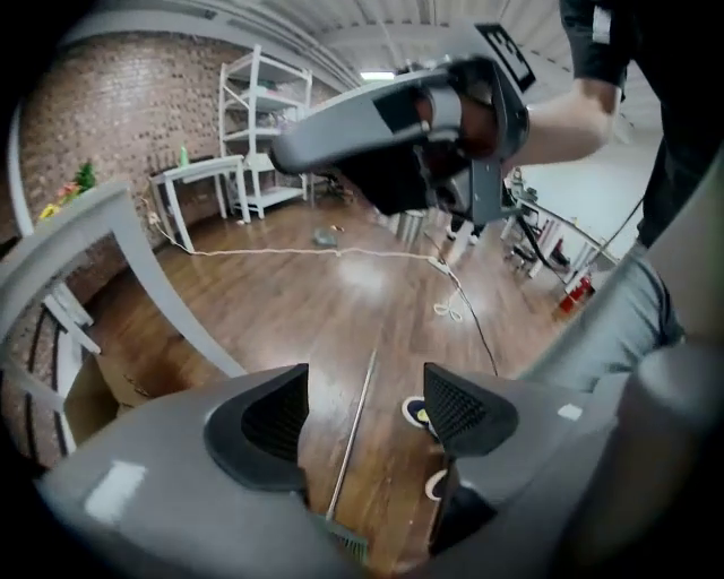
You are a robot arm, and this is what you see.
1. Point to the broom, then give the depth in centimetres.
(350,442), 46.9 cm
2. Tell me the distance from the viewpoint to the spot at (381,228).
180.7 cm.
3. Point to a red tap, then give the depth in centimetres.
Not in this picture.
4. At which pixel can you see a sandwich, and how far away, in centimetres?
Not found.
